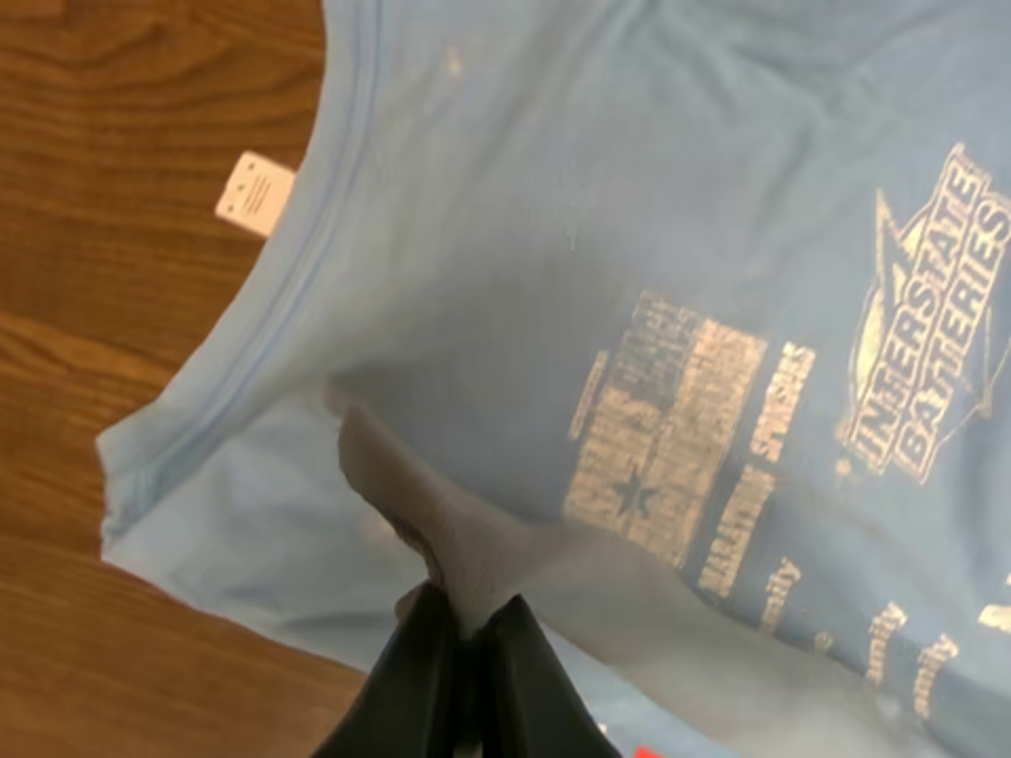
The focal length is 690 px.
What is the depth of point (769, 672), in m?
0.24
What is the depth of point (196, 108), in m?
0.26
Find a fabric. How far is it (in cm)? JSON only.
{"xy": [704, 260], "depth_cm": 25.6}
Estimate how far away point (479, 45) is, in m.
0.26
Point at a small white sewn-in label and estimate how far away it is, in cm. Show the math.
Location: (258, 186)
Edges: (241, 227), (270, 161)
Size in pixels = sqrt((270 - 241)**2 + (227 - 161)**2) = 72 px
Physical size ~ 2.7 cm
Distance = focal length * physical size / size in pixels = 690 * 2.7 / 72 = 25.9 cm
